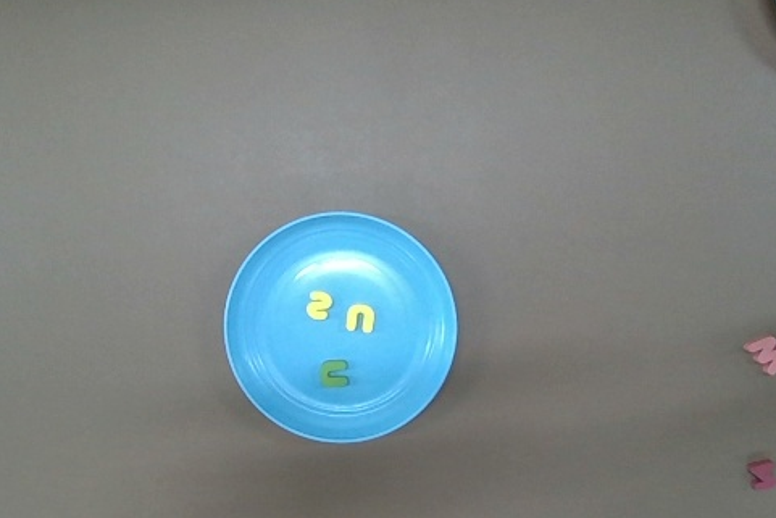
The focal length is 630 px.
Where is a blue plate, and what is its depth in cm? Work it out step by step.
Pixel: (342, 325)
Edge pixels: (225, 327), (455, 327)
Apparent size = 455 − 225 = 230 px
Physical size ≈ 19.6 cm
Distance = focal length × physical size ÷ apparent size = 630 × 19.6 ÷ 230 = 53.7 cm
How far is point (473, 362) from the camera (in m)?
0.557
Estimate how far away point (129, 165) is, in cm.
54.2
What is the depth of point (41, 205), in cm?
54.7
